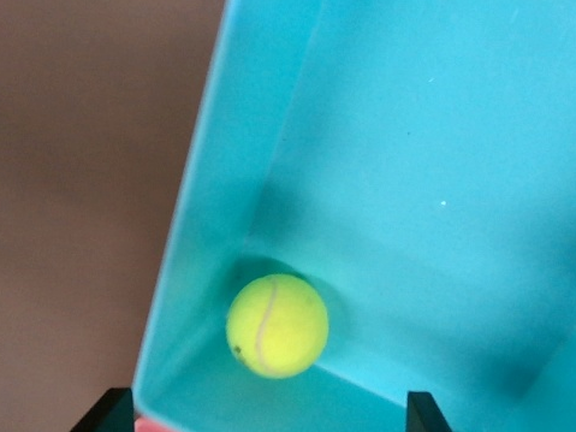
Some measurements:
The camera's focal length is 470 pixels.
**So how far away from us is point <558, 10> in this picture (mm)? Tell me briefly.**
The range from the camera to point <558, 10> is 233 mm.

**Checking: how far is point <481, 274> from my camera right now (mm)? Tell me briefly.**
Point <481, 274> has a depth from the camera of 286 mm.

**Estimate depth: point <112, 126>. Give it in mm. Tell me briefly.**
Point <112, 126> is at a depth of 330 mm.

